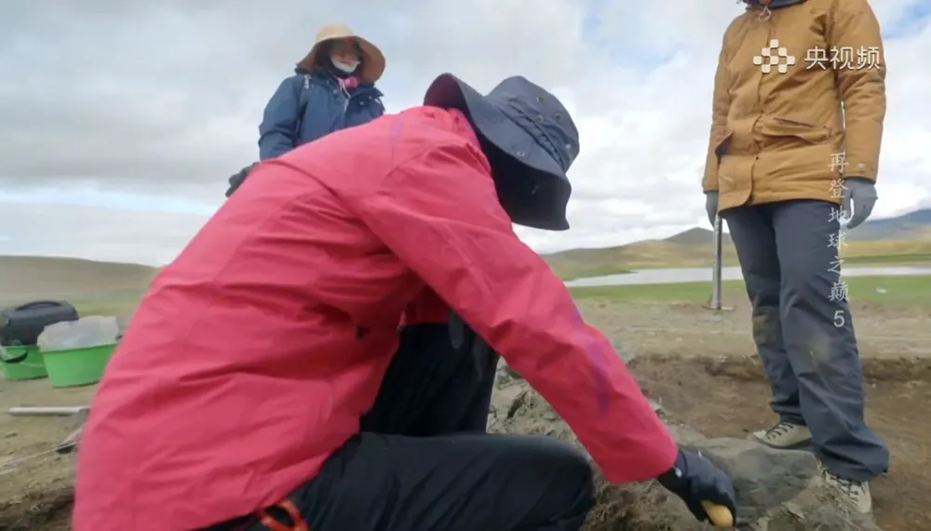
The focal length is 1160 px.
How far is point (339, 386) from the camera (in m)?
2.192
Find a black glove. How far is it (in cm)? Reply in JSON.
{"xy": [699, 483], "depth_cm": 223.8}
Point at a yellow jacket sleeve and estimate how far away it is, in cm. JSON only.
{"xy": [717, 120], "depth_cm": 356.3}
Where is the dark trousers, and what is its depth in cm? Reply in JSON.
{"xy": [808, 329], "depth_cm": 311.0}
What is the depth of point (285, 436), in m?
2.096
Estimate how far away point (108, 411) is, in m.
2.066
